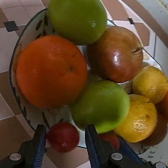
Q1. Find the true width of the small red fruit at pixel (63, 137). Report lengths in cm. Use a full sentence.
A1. The small red fruit at pixel (63, 137) is approximately 2.7 centimeters in width.

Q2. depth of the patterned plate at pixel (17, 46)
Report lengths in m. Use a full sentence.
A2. Measured from the camera, the patterned plate at pixel (17, 46) is 0.126 meters away.

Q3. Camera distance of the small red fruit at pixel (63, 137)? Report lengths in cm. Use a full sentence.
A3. The small red fruit at pixel (63, 137) sits 11.9 centimeters from the camera.

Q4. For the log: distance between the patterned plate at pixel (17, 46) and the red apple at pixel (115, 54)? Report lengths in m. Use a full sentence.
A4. Between the patterned plate at pixel (17, 46) and the red apple at pixel (115, 54), the distance is 0.092 meters.

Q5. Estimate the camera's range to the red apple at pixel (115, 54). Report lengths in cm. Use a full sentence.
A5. The range from the camera to the red apple at pixel (115, 54) is 13.3 centimeters.

